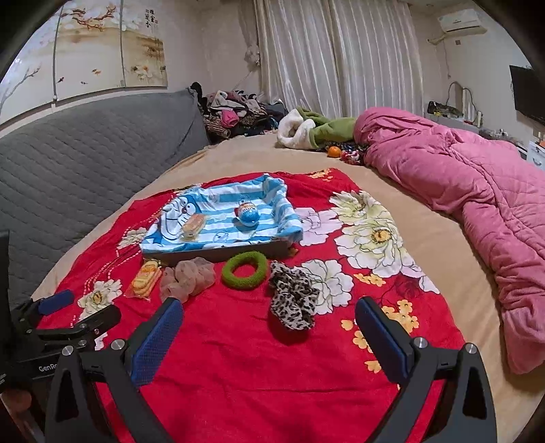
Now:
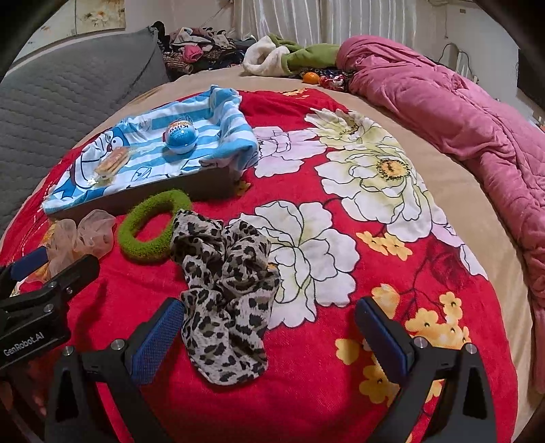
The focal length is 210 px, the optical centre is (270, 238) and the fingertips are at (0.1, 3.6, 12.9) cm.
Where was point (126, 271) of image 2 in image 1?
[229, 292]
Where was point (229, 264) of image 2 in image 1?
[298, 285]
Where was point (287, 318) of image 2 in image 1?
[319, 311]
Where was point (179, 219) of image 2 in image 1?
[275, 265]
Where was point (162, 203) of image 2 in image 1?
[248, 258]
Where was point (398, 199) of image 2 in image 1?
[381, 254]
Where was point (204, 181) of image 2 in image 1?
[272, 247]
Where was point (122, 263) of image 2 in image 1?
[225, 289]
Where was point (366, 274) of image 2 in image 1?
[357, 292]
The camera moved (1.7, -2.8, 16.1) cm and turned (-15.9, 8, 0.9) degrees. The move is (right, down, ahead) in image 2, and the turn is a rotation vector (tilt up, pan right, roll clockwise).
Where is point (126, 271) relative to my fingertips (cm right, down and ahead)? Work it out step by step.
Match in image 1: (229, 292)
Lens distortion: too large to triangulate
Depth ≈ 14.3 cm
Right of the camera ≈ -12.0 cm
Down from the camera ≈ 2.7 cm
From the fingertips = (right, down, depth) - fingertips = (-12.0, 2.7, 14.3) - (0.1, 3.6, 12.9) = (-12.1, -0.9, 1.4) cm
Between the fingers? no
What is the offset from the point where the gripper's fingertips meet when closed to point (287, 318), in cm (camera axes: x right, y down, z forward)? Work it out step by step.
Match in image 1: (319, 311)
Lens distortion: small
Without the rotation = (319, 311) rotated by (15.9, -8, -0.9) degrees = (288, 249)
Shift in y = 249 - 318 = -69 px
Pixels from centre = 249 - 238 = 11 px
Depth = (focal length × move down - pixels from centre × move ahead) / shift = (210 × (-2.8) - 11 × 16.1) / (-69) = (-588 - 177.1) / (-69) = -765.1 / (-69) = 11.1 cm
Right of the camera ≈ 1.0 cm
Down from the camera ≈ 4.5 cm
From the fingertips = (right, down, depth) - fingertips = (1.0, 4.5, 11.1) - (0.1, 3.6, 12.9) = (0.9, 0.9, -1.8) cm
Between the fingers? yes
